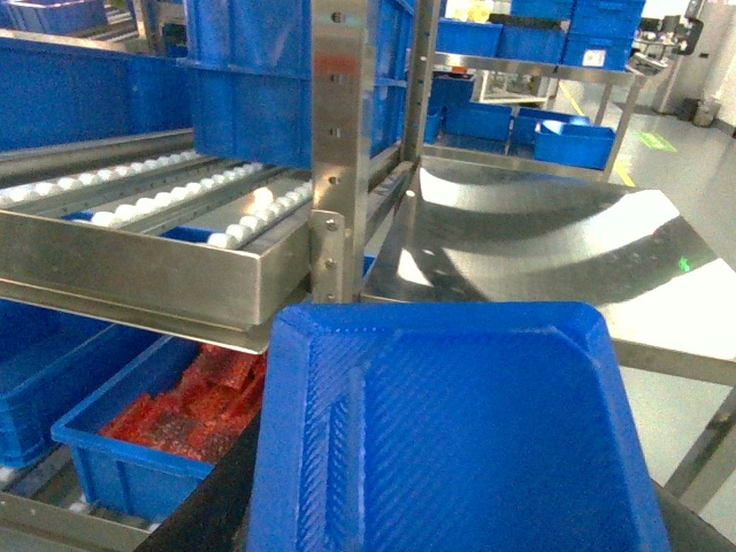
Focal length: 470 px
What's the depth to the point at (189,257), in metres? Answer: 0.40 meters
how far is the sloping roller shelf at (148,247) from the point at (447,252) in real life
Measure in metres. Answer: 0.43 meters
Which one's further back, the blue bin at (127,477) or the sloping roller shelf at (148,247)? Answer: The blue bin
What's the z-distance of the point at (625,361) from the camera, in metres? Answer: 0.56 meters
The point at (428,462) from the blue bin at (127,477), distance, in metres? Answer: 0.81 meters
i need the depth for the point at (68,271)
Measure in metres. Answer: 0.44 meters
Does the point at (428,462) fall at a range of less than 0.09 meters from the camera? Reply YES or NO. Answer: YES
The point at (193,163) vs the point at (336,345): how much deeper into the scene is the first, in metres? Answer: 0.82 meters
